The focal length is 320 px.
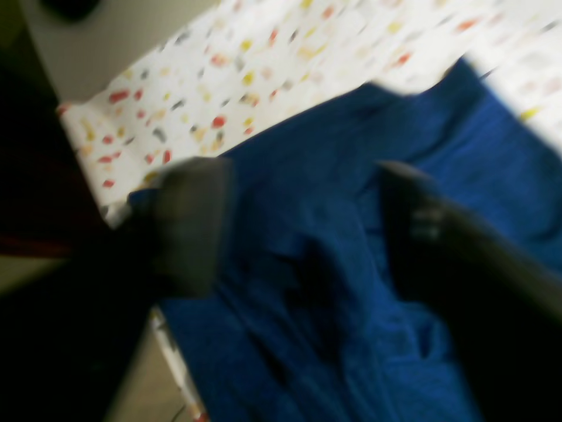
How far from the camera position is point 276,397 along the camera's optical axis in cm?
23.8

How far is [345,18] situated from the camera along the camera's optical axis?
0.972 ft

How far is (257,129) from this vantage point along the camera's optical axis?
0.965ft

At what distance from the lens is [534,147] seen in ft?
0.77

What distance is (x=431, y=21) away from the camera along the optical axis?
276mm

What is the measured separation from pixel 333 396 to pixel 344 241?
4.42 inches

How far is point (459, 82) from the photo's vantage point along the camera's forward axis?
25.8cm

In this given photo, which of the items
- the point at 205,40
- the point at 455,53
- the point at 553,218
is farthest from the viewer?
the point at 205,40

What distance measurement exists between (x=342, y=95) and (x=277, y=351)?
219mm

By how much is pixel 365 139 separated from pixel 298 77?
8.7 cm

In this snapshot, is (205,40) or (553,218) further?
(205,40)

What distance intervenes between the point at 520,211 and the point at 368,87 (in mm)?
156

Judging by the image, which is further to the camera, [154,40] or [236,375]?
[154,40]

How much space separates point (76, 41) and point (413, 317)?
440 millimetres

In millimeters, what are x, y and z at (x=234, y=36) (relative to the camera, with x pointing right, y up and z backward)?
(-46, 173, -320)

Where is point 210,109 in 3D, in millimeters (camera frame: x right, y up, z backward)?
(-67, 97, -309)

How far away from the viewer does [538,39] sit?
0.25m

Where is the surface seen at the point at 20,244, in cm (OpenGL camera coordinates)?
(-49.1, -6.4, -62.6)

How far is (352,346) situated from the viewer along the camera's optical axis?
0.755ft

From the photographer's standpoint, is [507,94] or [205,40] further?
[205,40]

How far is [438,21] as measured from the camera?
0.900 ft

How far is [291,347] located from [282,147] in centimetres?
16.4

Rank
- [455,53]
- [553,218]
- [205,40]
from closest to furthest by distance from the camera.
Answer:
[553,218], [455,53], [205,40]
